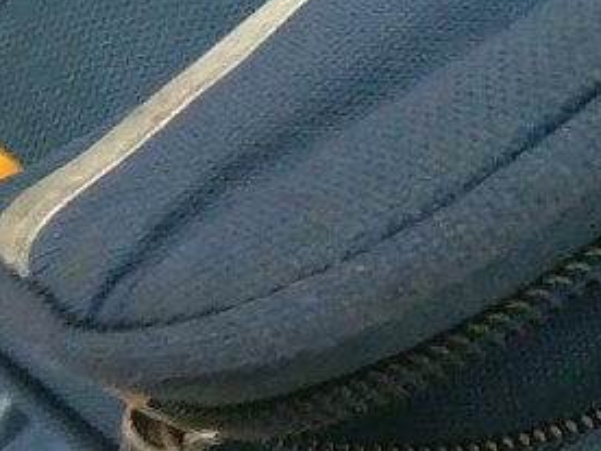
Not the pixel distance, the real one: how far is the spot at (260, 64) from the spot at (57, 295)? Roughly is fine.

30 millimeters

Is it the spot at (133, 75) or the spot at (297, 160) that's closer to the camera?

the spot at (297, 160)

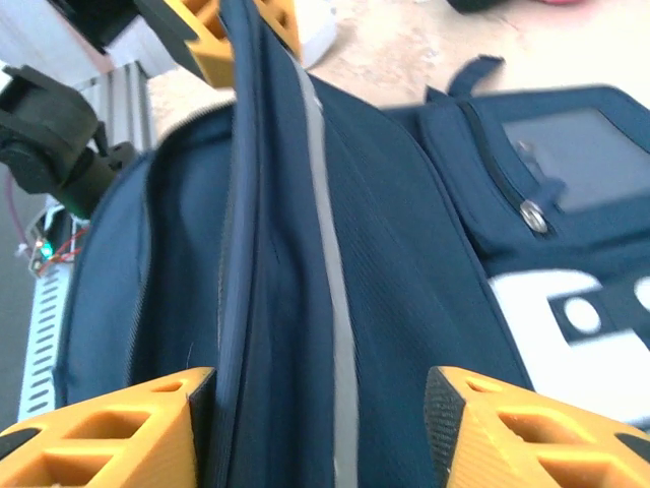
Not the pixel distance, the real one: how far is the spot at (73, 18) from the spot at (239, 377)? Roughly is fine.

181 millimeters

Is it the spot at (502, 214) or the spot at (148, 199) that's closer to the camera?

the spot at (148, 199)

